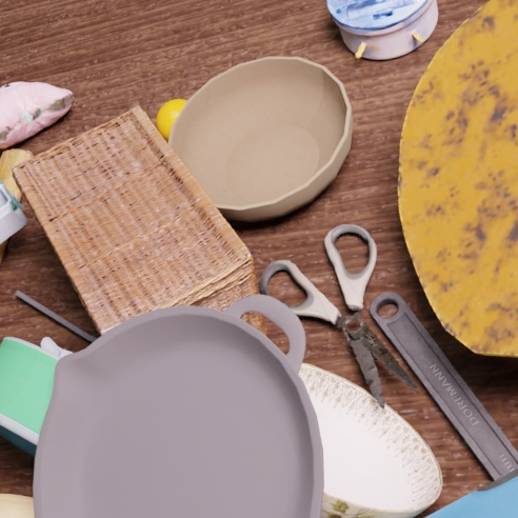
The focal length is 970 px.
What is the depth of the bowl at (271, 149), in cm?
78.7
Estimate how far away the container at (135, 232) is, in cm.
73.0
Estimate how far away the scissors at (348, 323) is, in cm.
69.6
